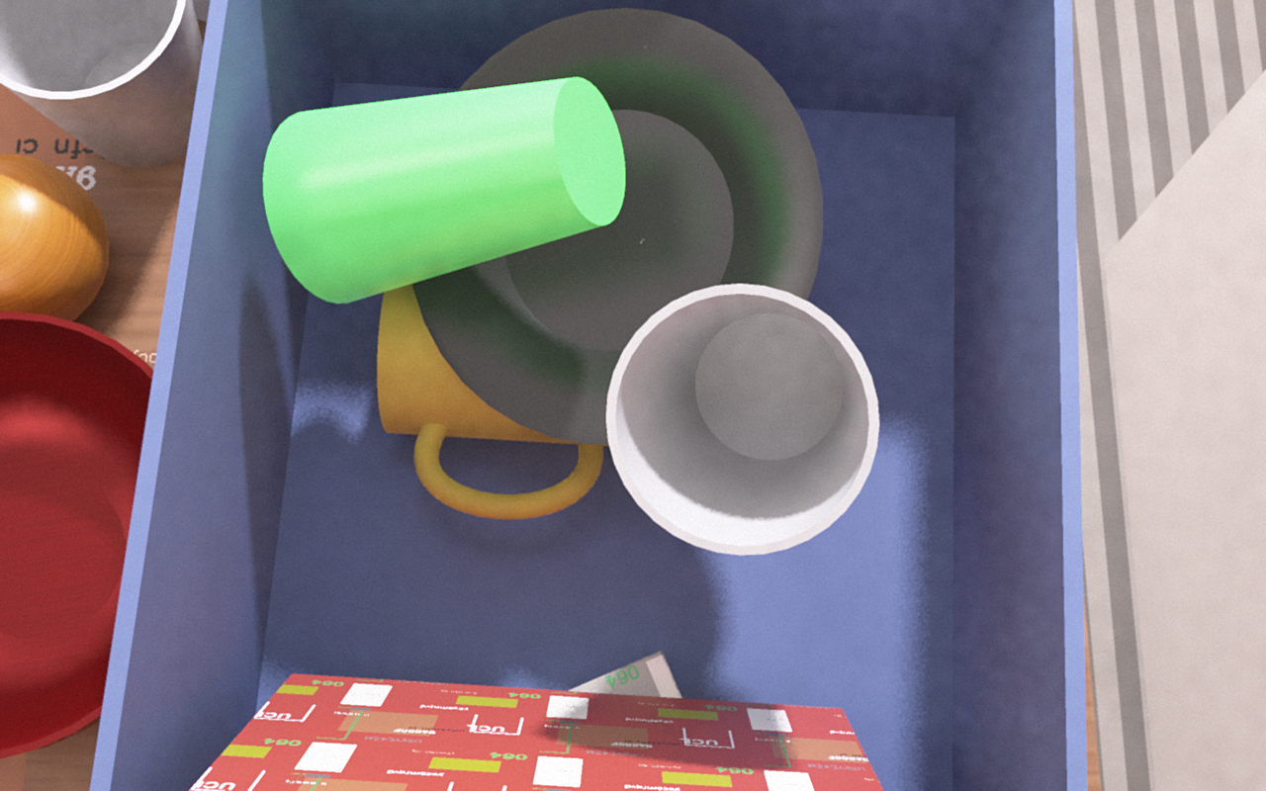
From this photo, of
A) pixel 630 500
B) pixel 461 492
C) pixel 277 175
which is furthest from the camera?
pixel 630 500

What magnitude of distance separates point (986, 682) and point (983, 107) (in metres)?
0.240

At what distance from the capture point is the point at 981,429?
60.2cm

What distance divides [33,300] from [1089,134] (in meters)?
1.234

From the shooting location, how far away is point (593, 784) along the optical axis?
19.09 inches

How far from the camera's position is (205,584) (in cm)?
54.1

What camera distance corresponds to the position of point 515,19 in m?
0.636

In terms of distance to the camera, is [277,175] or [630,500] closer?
[277,175]

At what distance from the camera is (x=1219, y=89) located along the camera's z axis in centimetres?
160.3

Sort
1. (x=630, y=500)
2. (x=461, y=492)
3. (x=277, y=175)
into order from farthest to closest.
(x=630, y=500), (x=461, y=492), (x=277, y=175)

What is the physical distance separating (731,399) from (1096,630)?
1.013 m

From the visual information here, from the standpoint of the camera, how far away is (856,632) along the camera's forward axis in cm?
63.4

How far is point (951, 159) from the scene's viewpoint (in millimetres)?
692

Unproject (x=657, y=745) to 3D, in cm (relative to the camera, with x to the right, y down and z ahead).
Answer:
(0.9, 12.3, 53.2)

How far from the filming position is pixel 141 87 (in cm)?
61.2

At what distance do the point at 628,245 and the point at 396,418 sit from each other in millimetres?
119

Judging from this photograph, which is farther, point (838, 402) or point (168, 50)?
point (168, 50)

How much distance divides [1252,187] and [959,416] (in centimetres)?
66.2

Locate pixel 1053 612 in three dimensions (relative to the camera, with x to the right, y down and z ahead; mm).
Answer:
(134, 69, 482)

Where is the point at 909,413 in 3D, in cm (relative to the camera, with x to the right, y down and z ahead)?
(12.1, 0.8, 66.0)

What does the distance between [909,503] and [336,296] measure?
26.0 centimetres

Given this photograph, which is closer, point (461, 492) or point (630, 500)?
point (461, 492)

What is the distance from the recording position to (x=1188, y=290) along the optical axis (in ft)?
4.331
